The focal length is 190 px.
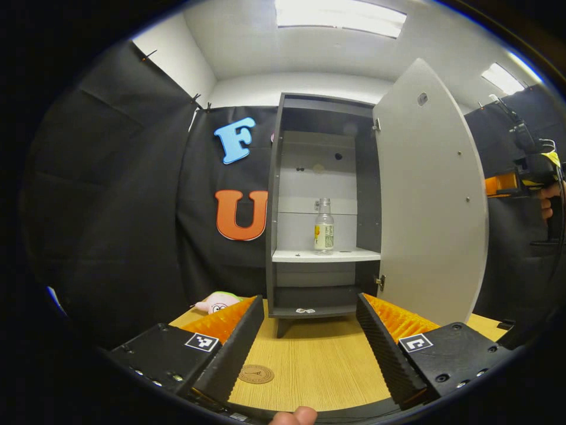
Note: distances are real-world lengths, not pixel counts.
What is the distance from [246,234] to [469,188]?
2.988 ft

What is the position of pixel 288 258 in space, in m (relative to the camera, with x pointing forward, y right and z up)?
(0.483, 0.012, -0.136)

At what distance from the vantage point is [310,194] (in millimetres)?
771

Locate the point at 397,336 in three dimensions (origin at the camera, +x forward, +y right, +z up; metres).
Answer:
(0.069, 0.059, -0.080)

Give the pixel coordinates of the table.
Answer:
[318, 360]

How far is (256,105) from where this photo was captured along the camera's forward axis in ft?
3.666

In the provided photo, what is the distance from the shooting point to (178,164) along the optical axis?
0.959 m

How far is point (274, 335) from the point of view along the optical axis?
1.636 feet

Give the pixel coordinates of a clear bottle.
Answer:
(323,227)

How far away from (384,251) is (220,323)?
53.0 centimetres

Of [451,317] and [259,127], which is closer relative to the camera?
[451,317]

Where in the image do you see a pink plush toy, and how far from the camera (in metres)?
[216, 302], 0.576 metres

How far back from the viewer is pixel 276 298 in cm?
56.9

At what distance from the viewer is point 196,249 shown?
0.956 metres

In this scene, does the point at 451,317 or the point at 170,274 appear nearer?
the point at 451,317

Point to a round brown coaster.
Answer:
(256, 373)

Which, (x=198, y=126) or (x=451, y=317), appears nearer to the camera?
(x=451, y=317)

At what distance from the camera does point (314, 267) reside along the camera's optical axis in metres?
0.718

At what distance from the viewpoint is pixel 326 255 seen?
0.514m

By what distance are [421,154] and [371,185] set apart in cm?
28.3

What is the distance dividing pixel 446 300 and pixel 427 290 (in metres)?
0.062

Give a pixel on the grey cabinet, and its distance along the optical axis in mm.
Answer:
[318, 117], 640 mm
